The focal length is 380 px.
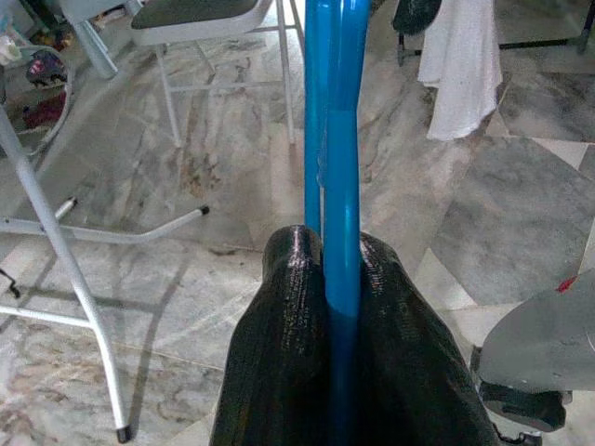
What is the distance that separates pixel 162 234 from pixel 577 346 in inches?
35.59

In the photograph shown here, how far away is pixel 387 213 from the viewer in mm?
985

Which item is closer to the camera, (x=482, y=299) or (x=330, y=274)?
(x=330, y=274)

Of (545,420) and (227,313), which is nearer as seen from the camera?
(545,420)

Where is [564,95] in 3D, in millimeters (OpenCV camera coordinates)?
(804, -385, 1135)

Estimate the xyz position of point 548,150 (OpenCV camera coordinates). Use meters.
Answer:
(0.684, -0.198, 1.027)

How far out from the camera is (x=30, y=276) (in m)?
1.06

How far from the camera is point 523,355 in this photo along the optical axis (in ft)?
1.07

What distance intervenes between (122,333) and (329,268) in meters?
0.98

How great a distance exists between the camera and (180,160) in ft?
3.98

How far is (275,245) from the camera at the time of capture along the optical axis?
7.9 centimetres

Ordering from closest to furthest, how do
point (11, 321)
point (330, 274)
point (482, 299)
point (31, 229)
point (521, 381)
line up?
point (330, 274), point (521, 381), point (31, 229), point (482, 299), point (11, 321)

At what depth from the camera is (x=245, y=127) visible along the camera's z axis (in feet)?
4.09

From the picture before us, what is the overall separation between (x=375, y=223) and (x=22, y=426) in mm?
931

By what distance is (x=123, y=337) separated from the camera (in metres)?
0.90

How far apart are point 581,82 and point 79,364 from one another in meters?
1.61

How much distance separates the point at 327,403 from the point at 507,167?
111.9cm

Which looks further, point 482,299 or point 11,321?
point 11,321

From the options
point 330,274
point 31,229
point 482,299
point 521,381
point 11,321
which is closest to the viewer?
point 330,274

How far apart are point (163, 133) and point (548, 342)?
1281 millimetres

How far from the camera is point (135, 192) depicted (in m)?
1.17

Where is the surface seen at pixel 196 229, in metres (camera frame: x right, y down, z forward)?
(-0.286, 0.019, 1.045)

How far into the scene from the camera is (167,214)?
109.6 cm
